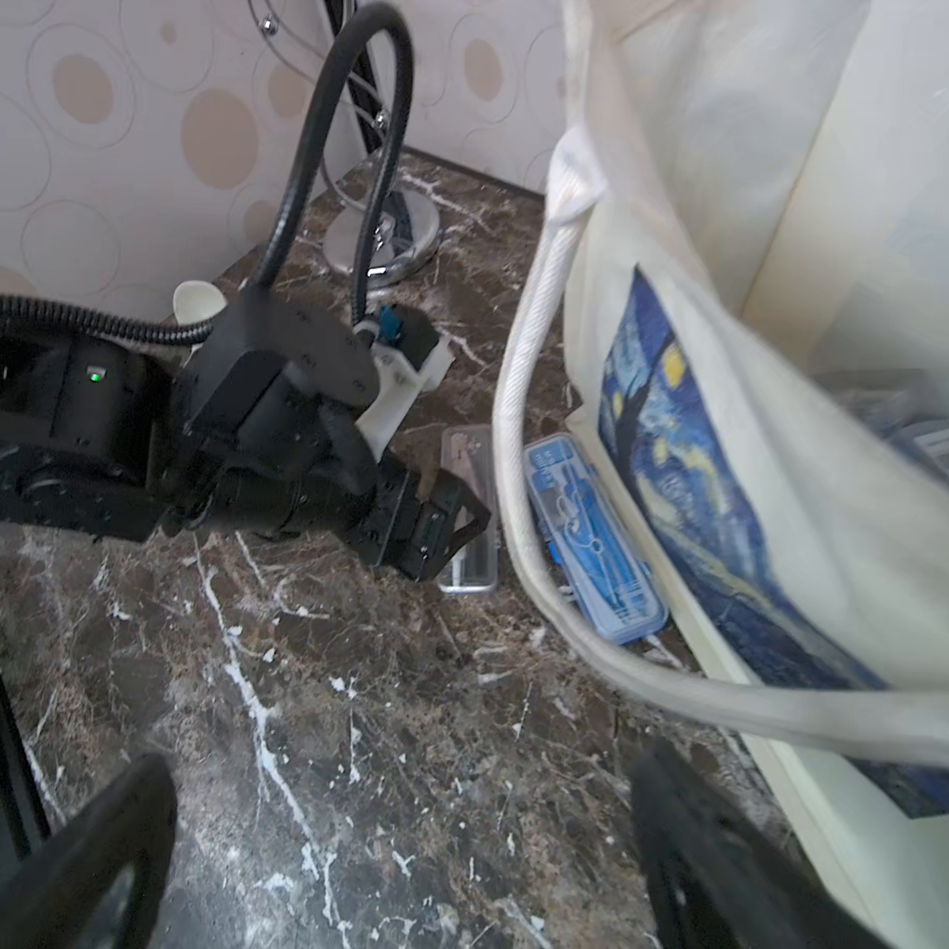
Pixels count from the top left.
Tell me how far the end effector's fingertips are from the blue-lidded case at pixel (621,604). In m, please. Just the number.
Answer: 0.296
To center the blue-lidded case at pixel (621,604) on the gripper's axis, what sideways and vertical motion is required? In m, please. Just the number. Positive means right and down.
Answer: 0.144, 0.143
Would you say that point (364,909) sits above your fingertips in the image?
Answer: no
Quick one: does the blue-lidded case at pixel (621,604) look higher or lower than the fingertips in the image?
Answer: higher
